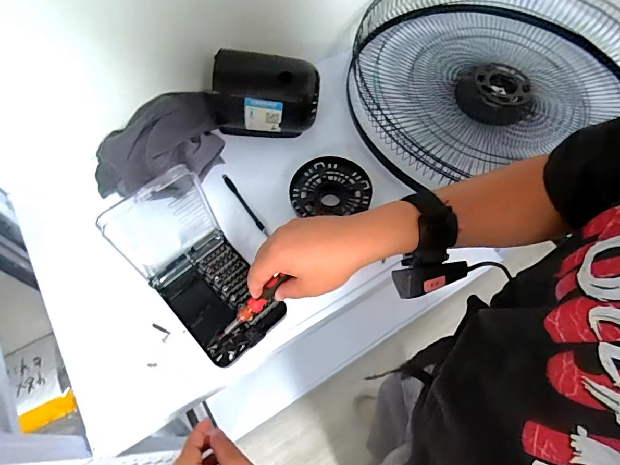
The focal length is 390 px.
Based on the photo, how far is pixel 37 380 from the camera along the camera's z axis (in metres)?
0.885

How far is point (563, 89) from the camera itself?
0.647 m

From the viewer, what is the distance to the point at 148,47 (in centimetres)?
61.0

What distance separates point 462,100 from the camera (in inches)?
25.60

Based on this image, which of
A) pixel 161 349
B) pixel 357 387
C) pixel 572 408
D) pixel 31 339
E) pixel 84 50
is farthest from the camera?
pixel 357 387

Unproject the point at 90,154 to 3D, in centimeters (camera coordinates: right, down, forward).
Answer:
(-34.5, -12.3, 61.9)

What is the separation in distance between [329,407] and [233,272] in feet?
3.053

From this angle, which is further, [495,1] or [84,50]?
[495,1]

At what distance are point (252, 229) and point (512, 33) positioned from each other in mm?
609

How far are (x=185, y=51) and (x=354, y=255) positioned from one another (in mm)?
472

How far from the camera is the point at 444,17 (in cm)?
73.8

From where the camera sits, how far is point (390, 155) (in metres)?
0.587

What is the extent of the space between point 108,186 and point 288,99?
0.294 meters

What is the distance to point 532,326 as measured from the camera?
32.5cm

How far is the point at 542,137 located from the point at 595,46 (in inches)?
9.63

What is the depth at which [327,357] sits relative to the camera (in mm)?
1207

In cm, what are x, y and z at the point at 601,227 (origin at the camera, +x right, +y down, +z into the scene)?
(21.8, -0.4, 29.5)

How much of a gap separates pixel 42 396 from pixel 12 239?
437 mm

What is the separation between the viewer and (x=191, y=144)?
566 mm

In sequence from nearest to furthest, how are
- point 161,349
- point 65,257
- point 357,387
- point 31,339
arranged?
point 161,349
point 65,257
point 31,339
point 357,387

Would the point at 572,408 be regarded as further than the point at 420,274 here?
No

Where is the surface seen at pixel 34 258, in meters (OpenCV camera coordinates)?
(-0.384, 0.036, 0.550)
